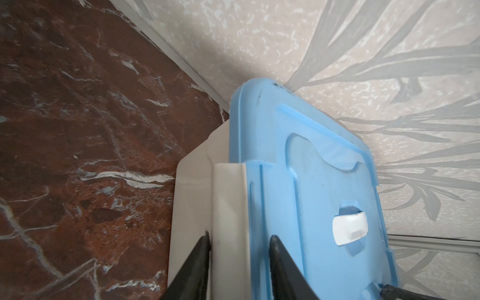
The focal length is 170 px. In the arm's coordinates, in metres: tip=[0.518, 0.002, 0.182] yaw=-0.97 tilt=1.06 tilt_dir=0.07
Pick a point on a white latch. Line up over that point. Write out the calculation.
White latch: pixel (228, 207)
Spot straight below the gripper: (237, 246)
Gap right in the picture ≈ -0.010 m
Gap up in the picture ≈ 0.019 m
Picture right, in the arm's axes = (cos(yaw), sin(yaw)) = (cos(-0.97), sin(-0.97)) = (0.565, -0.825)
Picture up, in the arm's axes = (-sin(yaw), cos(yaw)) = (0.825, 0.565)
Move = gap right × picture right + gap up × picture up = -0.010 × (0.565, -0.825) + 0.019 × (0.825, 0.565) = (0.010, 0.019) m
Goal = tip + move = (0.518, 0.002) + (0.010, 0.019) = (0.528, 0.021) m
Length of the move = √(0.010² + 0.019²) = 0.021 m
Lined up to begin with (within 0.02 m)? 0.021 ≥ 0.02, so no
